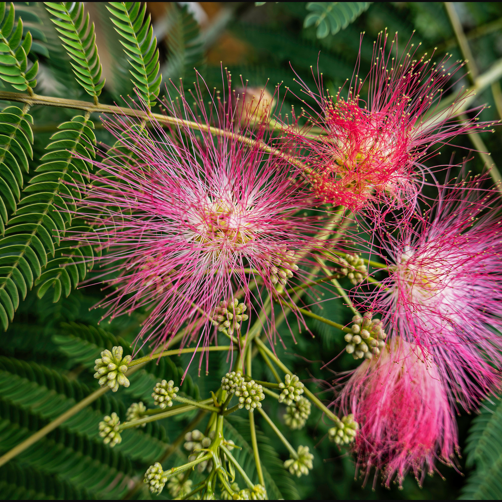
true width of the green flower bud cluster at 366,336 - 10 mm
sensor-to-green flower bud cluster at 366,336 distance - 105 mm
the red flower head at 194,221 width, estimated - 58 mm
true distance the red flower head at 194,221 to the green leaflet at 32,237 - 34 mm
